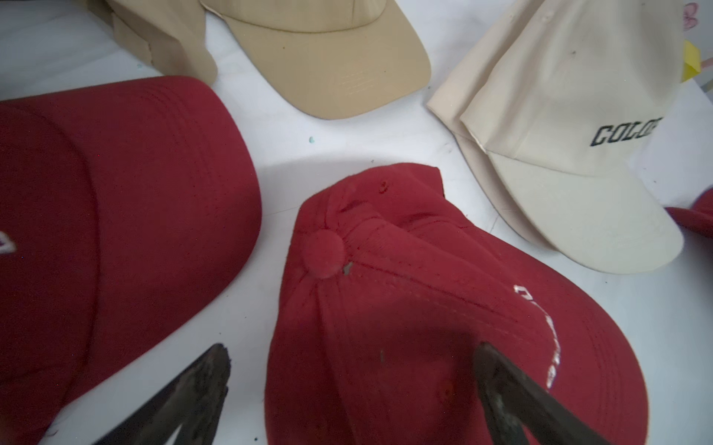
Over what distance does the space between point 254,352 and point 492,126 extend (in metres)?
0.228

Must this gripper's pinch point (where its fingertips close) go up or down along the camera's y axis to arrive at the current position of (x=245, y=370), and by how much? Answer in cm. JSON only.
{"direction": "down", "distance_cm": 3.2}

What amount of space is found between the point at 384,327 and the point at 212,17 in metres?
0.259

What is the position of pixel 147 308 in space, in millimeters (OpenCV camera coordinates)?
(-103, 43, 125)

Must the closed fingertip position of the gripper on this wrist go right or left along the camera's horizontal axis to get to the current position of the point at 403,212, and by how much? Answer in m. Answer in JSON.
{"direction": "right", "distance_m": 0.026}

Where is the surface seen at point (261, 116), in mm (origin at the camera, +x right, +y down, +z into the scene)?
(-70, -71, 191)

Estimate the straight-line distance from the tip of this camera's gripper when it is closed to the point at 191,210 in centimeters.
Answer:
10.8

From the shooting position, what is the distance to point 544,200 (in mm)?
194

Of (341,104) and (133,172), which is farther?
(341,104)

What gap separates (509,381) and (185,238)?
0.150 metres

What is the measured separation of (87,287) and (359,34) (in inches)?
9.66

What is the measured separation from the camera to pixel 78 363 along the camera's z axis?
4.48 inches

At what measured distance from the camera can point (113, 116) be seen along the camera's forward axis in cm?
13.3

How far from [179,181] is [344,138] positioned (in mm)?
118

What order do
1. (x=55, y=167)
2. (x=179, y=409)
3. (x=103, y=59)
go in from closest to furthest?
(x=179, y=409) < (x=55, y=167) < (x=103, y=59)

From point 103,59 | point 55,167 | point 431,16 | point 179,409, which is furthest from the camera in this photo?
point 431,16

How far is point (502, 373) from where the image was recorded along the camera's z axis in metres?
0.078

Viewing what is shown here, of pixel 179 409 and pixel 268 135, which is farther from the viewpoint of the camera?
pixel 268 135

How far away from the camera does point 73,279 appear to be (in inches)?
4.30

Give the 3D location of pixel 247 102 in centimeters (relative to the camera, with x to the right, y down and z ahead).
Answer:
(-8.1, -8.2, 19.1)

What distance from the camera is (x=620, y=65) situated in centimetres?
16.9

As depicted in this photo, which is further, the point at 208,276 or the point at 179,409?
the point at 208,276

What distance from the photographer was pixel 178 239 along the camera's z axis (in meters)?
0.129

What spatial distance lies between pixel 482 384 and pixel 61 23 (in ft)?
1.038

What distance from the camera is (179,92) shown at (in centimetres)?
14.9

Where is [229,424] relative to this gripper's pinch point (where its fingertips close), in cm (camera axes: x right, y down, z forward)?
(-6.7, 5.4, 3.9)

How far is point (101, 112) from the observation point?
13.3 centimetres
